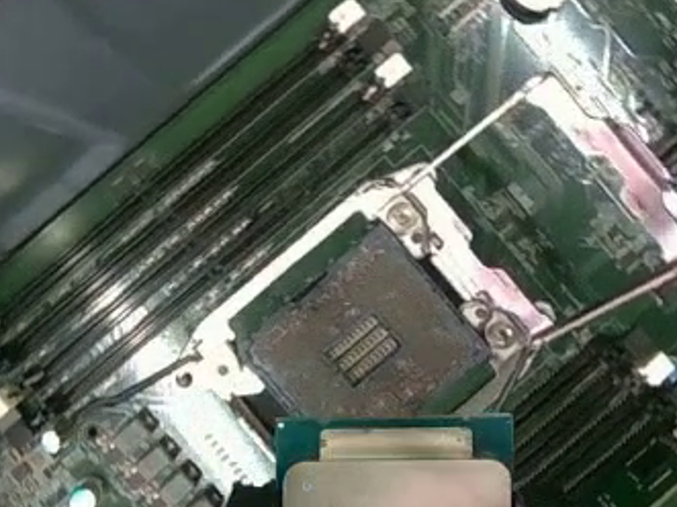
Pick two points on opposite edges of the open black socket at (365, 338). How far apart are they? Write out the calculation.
True size ≈ 6.2 cm
Edge pixels: (275, 401), (445, 284)
Apparent size = √((445 − 275)² + (401 − 284)²) = 206 px
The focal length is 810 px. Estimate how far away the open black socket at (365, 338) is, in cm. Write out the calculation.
Distance = focal length × true size / apparent size = 810 × 6.2 / 206 = 24.4 cm
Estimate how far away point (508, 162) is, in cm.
25.0
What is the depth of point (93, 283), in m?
0.245
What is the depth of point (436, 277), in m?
0.247
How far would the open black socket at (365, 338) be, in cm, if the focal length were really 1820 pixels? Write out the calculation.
Distance = focal length × true size / apparent size = 1820 × 6.2 / 206 = 54.8 cm
